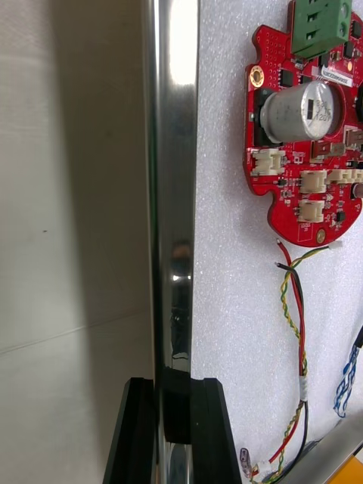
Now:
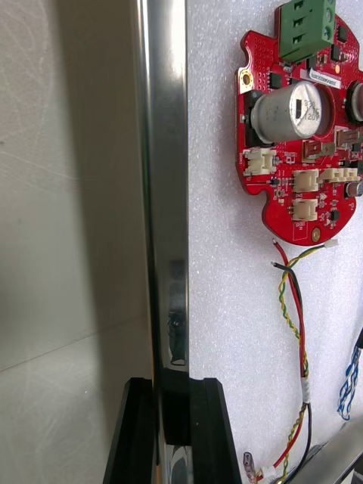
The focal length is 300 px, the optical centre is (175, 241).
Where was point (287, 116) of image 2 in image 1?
moved
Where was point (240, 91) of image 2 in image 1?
moved
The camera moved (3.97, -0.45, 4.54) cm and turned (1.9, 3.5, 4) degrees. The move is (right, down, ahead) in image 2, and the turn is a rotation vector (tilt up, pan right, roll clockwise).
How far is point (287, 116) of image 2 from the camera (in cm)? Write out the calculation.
Same point in image 1: it moved, so can't triangulate
Depth ≈ 8.4 cm
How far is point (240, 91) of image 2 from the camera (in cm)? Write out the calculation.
Same point in image 1: it moved, so can't triangulate
Depth ≈ 9.3 cm
